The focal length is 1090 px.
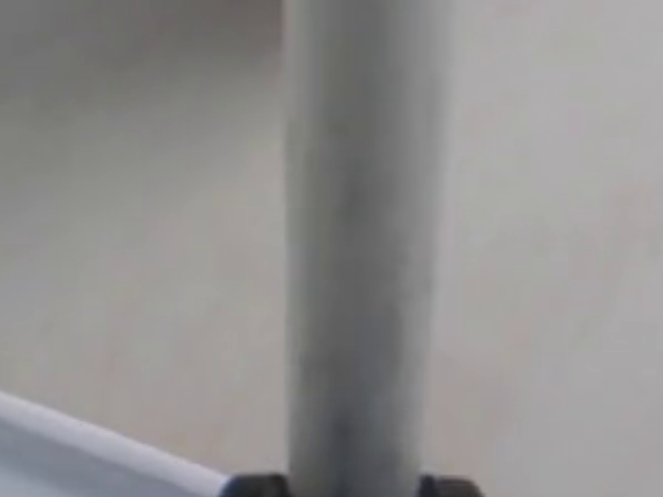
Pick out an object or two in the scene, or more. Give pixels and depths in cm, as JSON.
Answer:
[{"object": "stick", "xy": [364, 205], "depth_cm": 8.5}]

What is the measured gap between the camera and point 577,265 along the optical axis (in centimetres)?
29.0

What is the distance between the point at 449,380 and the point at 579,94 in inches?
3.27

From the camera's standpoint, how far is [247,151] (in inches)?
10.99

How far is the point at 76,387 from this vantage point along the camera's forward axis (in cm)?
27.6

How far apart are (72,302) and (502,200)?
11.4 cm

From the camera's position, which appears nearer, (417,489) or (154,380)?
(417,489)

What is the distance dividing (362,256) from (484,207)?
20.3 cm

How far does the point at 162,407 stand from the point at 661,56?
0.525 feet

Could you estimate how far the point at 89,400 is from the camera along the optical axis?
27.6 centimetres

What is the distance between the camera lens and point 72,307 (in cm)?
27.6

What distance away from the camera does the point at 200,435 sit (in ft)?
0.919

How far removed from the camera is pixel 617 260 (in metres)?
0.291

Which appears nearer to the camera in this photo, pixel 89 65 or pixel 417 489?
pixel 417 489

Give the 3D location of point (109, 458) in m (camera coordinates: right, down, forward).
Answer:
(-0.055, 0.052, 0.274)

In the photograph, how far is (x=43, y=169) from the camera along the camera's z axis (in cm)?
27.4

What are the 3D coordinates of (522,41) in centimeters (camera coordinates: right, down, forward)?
(5.0, -5.4, 28.6)
